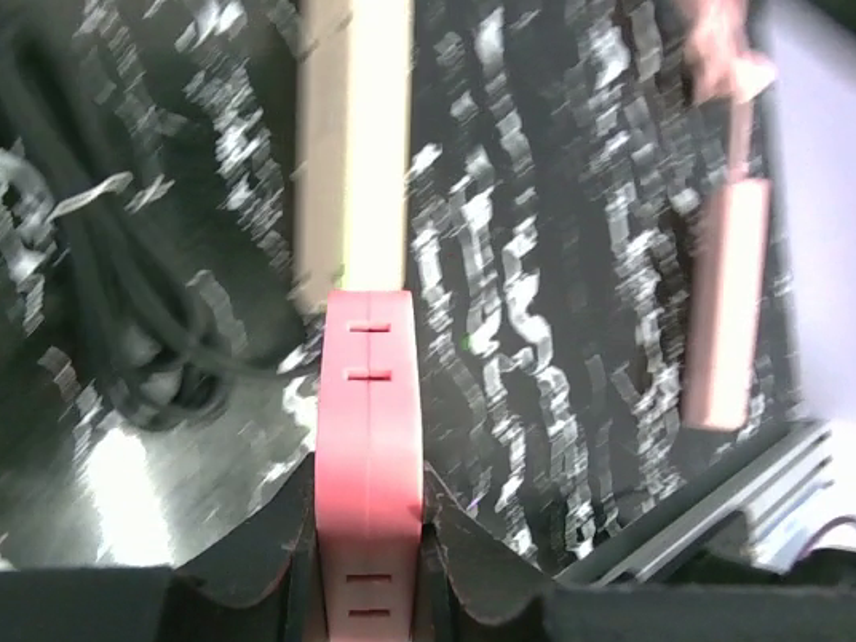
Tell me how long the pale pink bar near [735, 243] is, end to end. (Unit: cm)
20.0
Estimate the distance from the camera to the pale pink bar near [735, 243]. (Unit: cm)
49.3
